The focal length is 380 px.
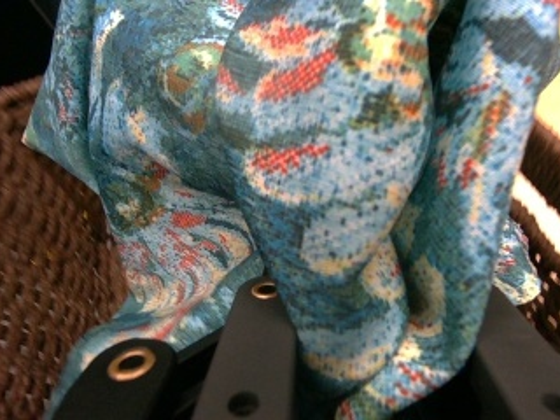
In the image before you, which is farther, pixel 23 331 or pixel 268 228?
pixel 23 331

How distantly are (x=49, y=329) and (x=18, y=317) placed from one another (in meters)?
0.021

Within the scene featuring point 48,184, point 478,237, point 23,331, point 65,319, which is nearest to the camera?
point 478,237

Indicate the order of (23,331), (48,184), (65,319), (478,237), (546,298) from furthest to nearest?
(48,184)
(65,319)
(23,331)
(546,298)
(478,237)

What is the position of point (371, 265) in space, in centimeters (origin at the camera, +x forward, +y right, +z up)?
(6.4, 1.6, -0.9)

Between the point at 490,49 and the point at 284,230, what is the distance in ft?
0.140

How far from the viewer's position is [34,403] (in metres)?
0.194

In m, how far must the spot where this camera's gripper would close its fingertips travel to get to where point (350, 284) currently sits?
0.050

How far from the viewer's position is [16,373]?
190mm

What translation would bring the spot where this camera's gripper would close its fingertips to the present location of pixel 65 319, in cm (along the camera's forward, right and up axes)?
(12.1, -14.4, -5.7)

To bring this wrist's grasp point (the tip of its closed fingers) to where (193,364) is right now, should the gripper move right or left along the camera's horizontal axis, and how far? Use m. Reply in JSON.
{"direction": "left", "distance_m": 0.035}

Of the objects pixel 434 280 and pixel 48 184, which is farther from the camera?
pixel 48 184

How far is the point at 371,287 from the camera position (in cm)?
6.4

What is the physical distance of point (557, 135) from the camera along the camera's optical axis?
0.456 ft

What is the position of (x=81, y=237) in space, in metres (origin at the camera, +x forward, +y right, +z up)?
(0.280, -0.140, -0.019)

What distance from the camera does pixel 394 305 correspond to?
6.5 cm

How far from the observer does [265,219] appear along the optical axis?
0.207 ft

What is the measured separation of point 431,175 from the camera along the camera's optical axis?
0.062 m

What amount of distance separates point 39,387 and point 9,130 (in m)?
0.154

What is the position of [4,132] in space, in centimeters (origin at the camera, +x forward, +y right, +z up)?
(24.4, -16.7, 4.7)

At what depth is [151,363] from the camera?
0.211 ft

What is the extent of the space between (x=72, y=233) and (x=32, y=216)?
35 millimetres

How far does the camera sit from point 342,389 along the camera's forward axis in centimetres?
6.7

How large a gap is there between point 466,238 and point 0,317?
0.217 metres

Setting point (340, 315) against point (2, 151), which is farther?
point (2, 151)

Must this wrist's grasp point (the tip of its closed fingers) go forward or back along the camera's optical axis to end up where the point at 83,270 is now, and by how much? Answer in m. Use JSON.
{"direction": "forward", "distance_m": 0.155}
